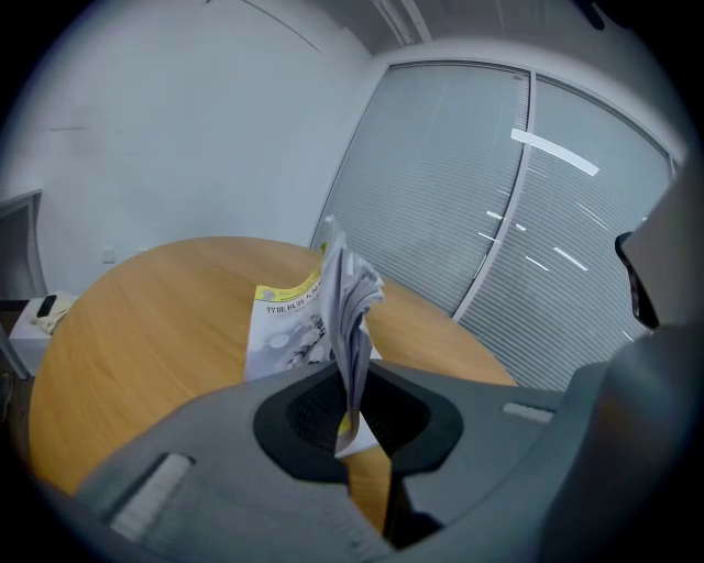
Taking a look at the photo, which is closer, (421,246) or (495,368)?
(495,368)

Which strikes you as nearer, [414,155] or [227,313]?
[227,313]

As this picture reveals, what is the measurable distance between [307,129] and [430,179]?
3.199 ft

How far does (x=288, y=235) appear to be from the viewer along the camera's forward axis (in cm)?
133.2

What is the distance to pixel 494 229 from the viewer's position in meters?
0.593

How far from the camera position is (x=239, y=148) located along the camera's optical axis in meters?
0.766

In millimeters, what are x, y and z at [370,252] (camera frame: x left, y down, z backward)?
(-117, -165, -971)

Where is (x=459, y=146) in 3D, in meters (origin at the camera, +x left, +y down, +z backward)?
(-0.570, -0.700, -0.637)

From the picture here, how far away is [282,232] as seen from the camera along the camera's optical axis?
128.2 centimetres

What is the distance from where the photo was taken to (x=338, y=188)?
1.096 m

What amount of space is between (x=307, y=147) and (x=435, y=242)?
113.5 cm

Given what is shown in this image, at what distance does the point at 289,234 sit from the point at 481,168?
4.510 feet

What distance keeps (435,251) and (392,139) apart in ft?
2.517

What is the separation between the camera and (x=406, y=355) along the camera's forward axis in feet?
0.927

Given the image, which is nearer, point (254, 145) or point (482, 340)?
point (482, 340)

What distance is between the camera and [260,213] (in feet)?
3.565

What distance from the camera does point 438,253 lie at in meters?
0.752
